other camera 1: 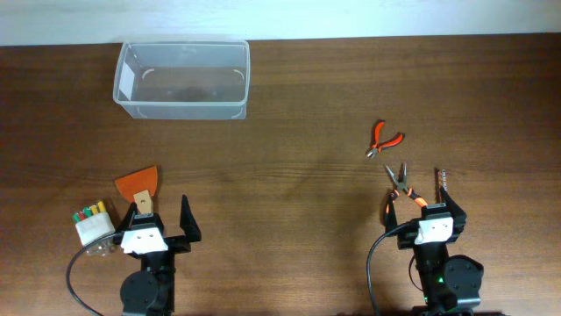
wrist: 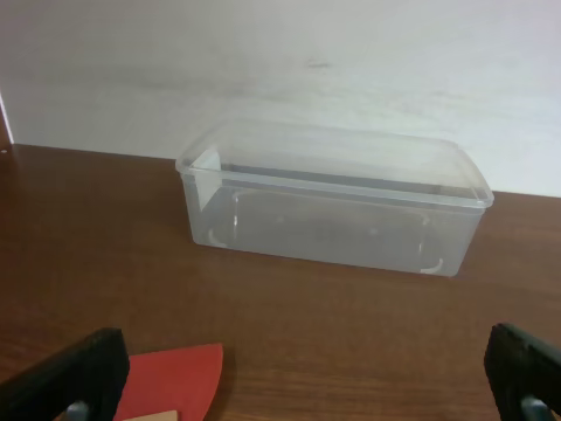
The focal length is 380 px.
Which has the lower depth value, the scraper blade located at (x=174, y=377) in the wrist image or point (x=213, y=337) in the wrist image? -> scraper blade located at (x=174, y=377) in the wrist image
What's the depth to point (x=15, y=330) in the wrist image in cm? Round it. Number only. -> 33
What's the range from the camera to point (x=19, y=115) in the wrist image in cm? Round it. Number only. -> 68
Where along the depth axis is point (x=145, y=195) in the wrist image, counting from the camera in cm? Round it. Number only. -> 55
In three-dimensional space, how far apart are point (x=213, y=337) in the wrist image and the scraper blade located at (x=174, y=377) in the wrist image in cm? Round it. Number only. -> 5
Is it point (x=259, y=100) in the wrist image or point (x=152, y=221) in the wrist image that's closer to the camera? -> point (x=152, y=221) in the wrist image
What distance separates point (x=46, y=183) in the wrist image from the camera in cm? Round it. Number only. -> 57
